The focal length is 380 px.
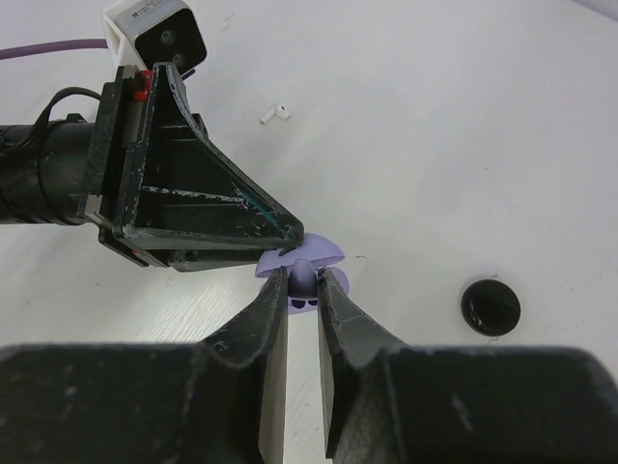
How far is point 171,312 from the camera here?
1.106 ft

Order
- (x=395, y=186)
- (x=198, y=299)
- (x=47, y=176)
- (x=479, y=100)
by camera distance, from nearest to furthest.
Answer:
(x=47, y=176) → (x=198, y=299) → (x=395, y=186) → (x=479, y=100)

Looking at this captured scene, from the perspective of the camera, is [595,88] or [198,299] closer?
[198,299]

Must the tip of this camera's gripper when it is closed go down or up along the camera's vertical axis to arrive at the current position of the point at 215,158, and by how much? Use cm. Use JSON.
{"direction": "up", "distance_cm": 5.5}

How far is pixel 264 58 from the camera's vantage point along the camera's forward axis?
40.7cm

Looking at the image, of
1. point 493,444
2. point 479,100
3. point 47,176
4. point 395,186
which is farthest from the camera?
point 479,100

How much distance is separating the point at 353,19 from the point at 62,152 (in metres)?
0.35

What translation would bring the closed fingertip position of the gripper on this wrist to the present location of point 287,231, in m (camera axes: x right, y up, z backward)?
(-0.009, 0.018, -0.033)

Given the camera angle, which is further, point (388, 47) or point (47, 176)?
point (388, 47)

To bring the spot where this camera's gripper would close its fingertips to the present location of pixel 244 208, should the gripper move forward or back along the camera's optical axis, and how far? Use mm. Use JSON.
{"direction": "forward", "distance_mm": 37}

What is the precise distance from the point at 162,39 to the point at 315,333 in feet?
0.82

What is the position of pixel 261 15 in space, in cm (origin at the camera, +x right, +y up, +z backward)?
(-5.4, 24.5, -42.2)

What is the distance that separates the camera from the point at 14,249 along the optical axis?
1.153ft

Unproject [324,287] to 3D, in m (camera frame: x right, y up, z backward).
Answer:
(0.005, -0.017, -0.120)

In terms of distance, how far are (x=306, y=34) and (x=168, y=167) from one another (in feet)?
0.99

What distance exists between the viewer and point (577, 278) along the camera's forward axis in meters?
0.34

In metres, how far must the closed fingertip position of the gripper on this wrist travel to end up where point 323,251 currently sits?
0.04

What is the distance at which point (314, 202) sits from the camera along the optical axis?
1.195ft

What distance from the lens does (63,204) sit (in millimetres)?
191

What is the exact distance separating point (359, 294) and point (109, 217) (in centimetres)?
23.0

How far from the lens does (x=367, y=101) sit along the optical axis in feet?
1.29

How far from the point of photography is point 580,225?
0.36 meters

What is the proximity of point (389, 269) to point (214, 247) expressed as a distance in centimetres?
20.5

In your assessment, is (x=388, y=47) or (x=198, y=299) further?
(x=388, y=47)

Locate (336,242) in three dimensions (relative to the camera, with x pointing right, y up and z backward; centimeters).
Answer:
(2.6, -0.8, -35.4)

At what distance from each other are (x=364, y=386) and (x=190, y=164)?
0.17 metres

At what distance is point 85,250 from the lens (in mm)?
352
